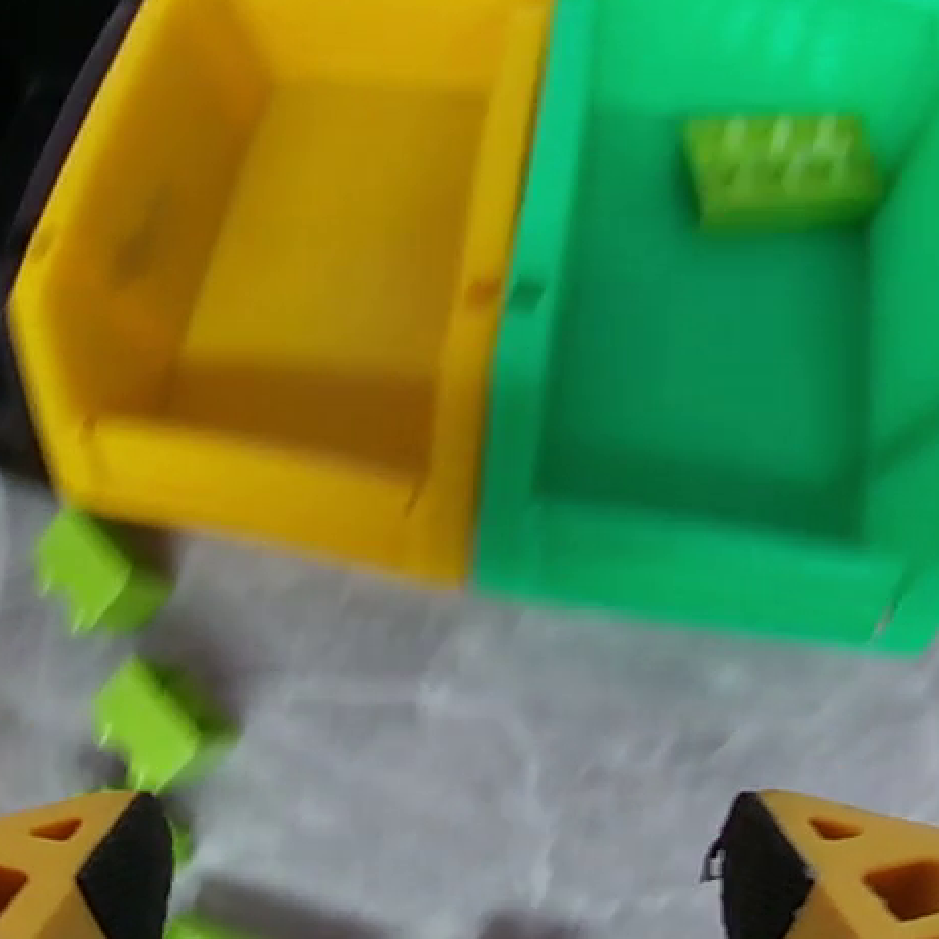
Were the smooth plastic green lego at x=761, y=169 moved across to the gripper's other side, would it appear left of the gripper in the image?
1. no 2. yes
2.
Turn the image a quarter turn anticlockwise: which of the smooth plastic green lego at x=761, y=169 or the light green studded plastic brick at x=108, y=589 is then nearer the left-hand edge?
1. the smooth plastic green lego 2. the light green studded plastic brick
1.
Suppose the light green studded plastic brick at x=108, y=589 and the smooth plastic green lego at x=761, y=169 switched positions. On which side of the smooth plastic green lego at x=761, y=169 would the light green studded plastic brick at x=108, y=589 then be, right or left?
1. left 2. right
2.
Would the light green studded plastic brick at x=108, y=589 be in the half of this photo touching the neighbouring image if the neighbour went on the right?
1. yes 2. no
2.
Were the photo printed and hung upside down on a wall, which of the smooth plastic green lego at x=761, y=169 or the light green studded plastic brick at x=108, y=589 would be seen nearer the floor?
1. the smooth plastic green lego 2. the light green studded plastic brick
1.
